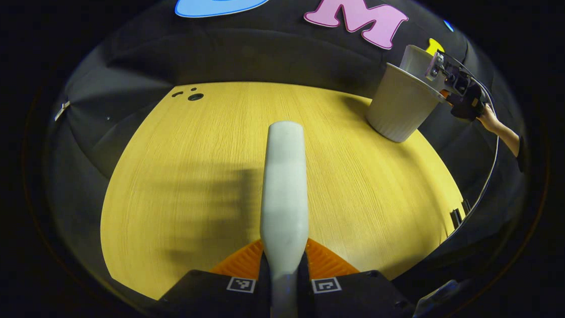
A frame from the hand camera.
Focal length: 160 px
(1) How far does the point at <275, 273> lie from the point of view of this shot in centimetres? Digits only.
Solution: 8.1
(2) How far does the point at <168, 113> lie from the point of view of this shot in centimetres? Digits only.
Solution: 38.5
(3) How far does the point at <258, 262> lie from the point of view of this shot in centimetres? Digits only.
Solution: 8.9
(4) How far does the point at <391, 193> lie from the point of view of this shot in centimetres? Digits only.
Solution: 30.3
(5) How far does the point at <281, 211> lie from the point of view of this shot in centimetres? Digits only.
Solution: 10.7
